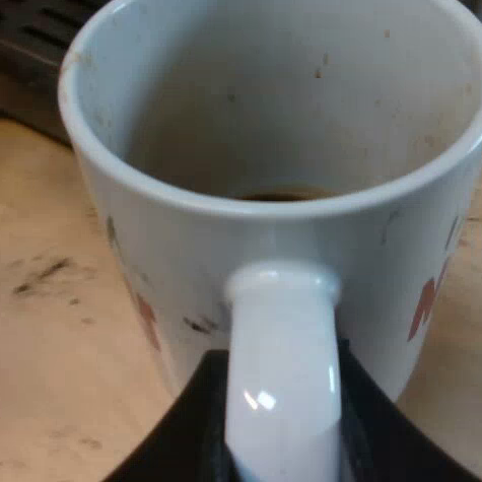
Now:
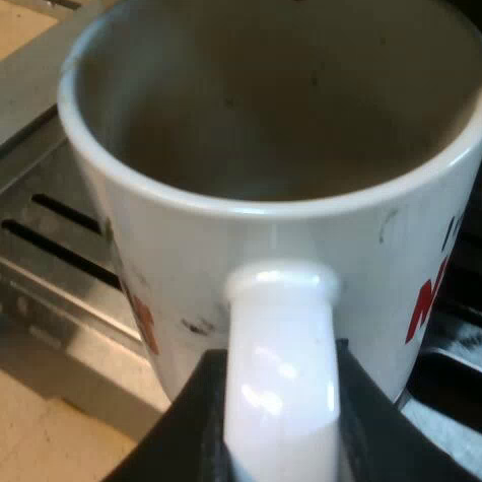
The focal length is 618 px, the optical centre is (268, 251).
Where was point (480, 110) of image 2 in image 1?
moved
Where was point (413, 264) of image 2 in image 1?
moved
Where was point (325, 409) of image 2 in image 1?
moved
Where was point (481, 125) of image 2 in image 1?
moved
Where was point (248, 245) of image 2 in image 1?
moved
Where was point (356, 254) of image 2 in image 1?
moved
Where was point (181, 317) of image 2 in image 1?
moved
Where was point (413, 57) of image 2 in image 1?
out of view
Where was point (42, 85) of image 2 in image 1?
out of view
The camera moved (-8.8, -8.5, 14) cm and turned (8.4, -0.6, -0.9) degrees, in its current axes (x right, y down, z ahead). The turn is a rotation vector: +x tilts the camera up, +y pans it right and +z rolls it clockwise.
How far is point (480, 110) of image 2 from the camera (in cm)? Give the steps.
Same point in image 1: it moved, so can't triangulate
Estimated depth: about 11.6 cm
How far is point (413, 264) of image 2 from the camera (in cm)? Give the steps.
Same point in image 1: it moved, so can't triangulate
Estimated depth: about 11.6 cm
